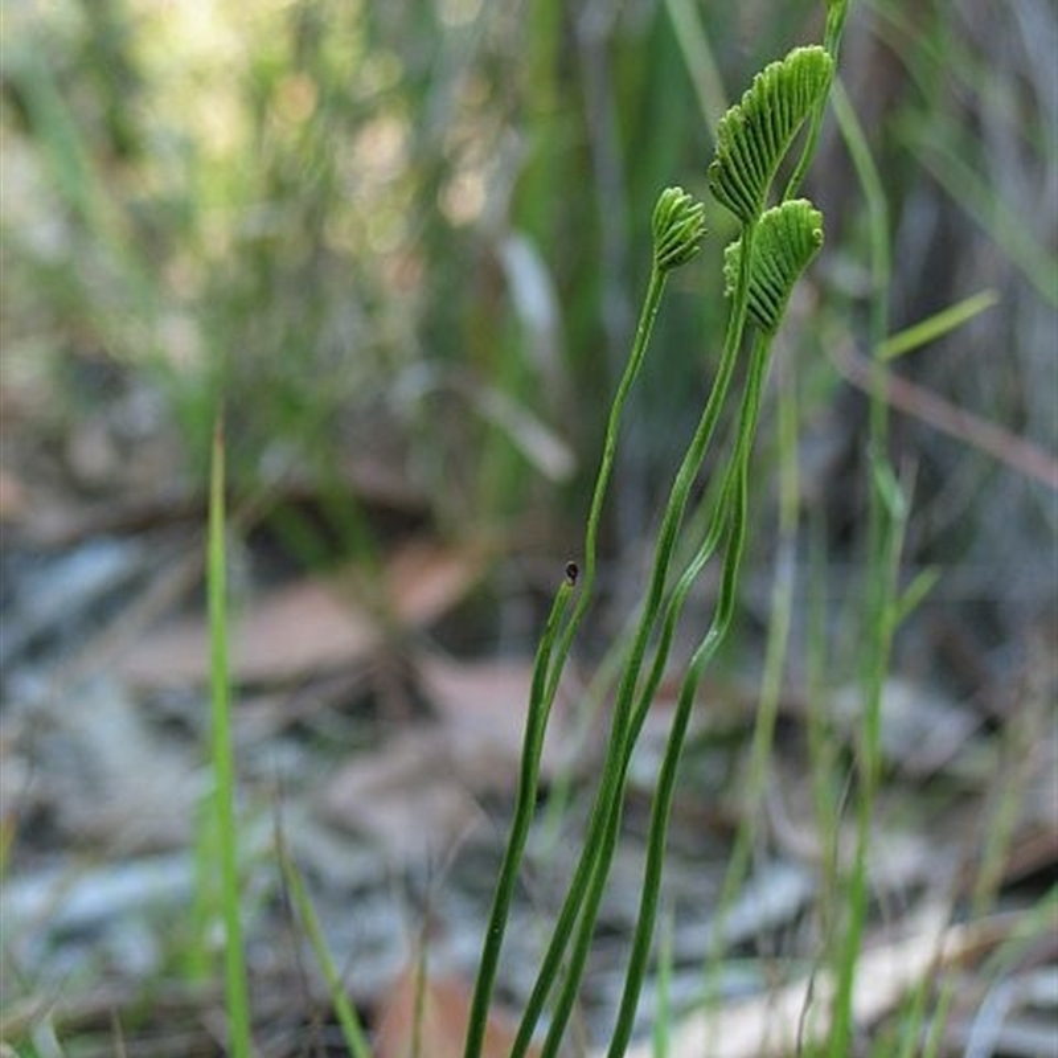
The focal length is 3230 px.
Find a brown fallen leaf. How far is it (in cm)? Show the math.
Position in the image: (308, 624)
Edge pixels: (123, 677), (480, 571)
Size in the image = √((480 − 123)² + (677 − 571)²) = 372 px
Actual size ≈ 10.5 cm
Depth = focal length × actual size ÷ size in the image = 3230 × 10.5 ÷ 372 = 91.2 cm
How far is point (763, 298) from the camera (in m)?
0.446
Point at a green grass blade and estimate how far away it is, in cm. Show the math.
Position in the image: (938, 324)
Edge pixels: (878, 355), (997, 294)
Size in the image = √((997 − 878)² + (355 − 294)²) = 134 px
Actual size ≈ 2.5 cm
Depth = focal length × actual size ÷ size in the image = 3230 × 2.5 ÷ 134 = 60.3 cm
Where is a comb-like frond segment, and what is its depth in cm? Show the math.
Position in the image: (765, 128)
Edge pixels: (724, 204), (813, 45)
Size in the image = √((813 − 724)² + (204 − 45)²) = 182 px
Actual size ≈ 2.4 cm
Depth = focal length × actual size ÷ size in the image = 3230 × 2.4 ÷ 182 = 42.6 cm
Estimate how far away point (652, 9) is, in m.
0.907
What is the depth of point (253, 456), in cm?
93.8
